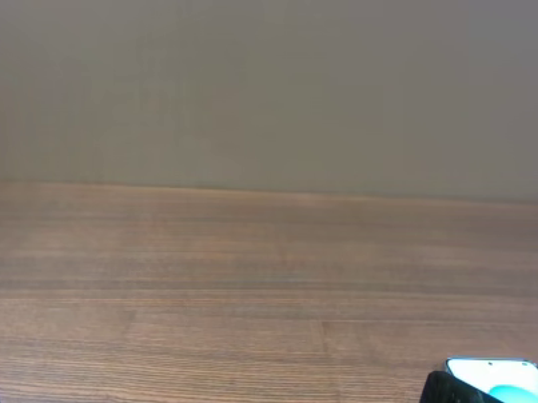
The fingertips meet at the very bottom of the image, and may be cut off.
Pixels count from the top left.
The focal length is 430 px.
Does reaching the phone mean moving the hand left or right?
right

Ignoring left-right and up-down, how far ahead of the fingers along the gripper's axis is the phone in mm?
169

